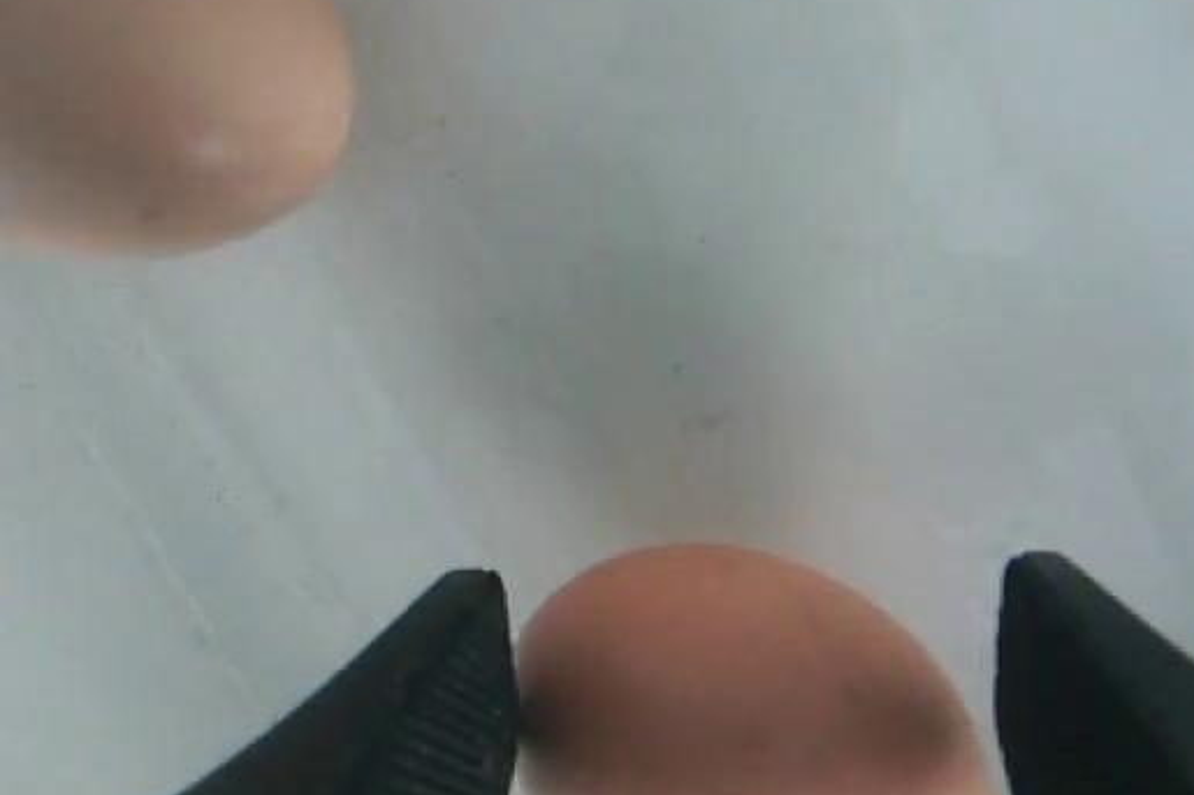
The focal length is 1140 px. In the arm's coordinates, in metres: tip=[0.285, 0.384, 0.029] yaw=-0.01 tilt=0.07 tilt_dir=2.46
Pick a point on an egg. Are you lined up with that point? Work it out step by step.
Egg: at (750, 754)
Going straight down, the gripper lands at: (753, 648)
Offset right in the image: about 0.000 m
Offset up in the image: about -0.004 m
Image right, in the arm's axes = (cos(yaw), sin(yaw)) = (cos(-0.01), sin(-0.01)) = (1.000, -0.010)
Image up, in the arm's axes = (-sin(yaw), cos(yaw)) = (0.010, 1.000)
Move = offset right * image right + offset up * image up = 0.000 * (1.000, -0.010) + (-0.004) * (0.010, 1.000) = (0.000, -0.004) m
Goal = tip + move = (0.285, 0.384) + (0.000, -0.004) = (0.285, 0.380) m
Length of the move = sqrt(0.000^2 + (-0.004)^2) = 0.004 m
Lined up (within 0.02 m)? 0.004 < 0.02, so yes
